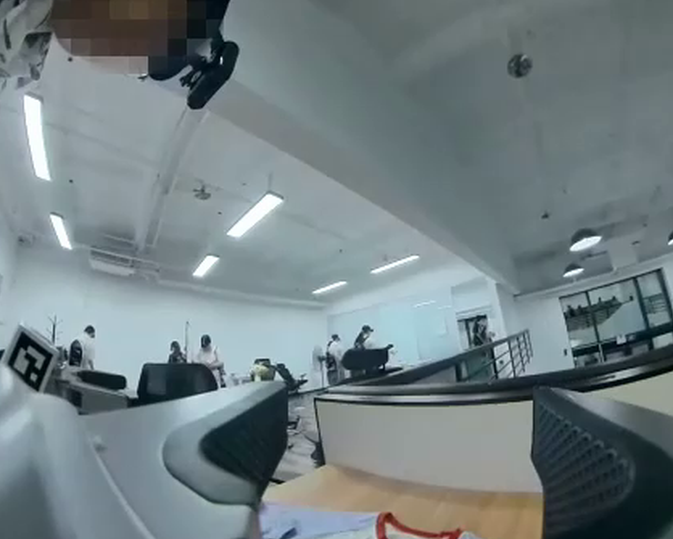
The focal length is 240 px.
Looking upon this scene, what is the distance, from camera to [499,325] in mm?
3987

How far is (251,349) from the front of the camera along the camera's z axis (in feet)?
19.203

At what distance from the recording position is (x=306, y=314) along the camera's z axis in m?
6.993

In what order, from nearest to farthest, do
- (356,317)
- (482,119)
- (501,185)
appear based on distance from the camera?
(482,119) → (501,185) → (356,317)

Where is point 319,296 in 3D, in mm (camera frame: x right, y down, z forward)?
(-493, 776, 7045)

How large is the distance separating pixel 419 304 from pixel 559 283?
3755mm

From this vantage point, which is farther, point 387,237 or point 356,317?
point 356,317

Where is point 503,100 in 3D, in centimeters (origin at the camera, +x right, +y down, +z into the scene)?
(171.8, -192.5, 193.4)

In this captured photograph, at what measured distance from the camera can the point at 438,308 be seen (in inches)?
195.47

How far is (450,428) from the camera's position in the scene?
492 mm

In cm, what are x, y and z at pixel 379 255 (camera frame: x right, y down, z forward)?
(103.2, -36.1, 591.2)

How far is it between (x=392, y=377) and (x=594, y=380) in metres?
0.927

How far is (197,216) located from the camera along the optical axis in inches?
168.52

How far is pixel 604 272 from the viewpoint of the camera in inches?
139.19

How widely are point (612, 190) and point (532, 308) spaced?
357.0cm

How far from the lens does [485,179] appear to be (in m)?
3.122

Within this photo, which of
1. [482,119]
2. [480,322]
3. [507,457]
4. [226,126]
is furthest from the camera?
[480,322]

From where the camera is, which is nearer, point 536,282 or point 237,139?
point 237,139

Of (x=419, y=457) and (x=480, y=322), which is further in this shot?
(x=480, y=322)

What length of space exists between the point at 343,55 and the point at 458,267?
464.1 cm

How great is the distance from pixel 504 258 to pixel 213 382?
5080mm

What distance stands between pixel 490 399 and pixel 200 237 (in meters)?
5.551

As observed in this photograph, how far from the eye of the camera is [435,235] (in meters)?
2.179
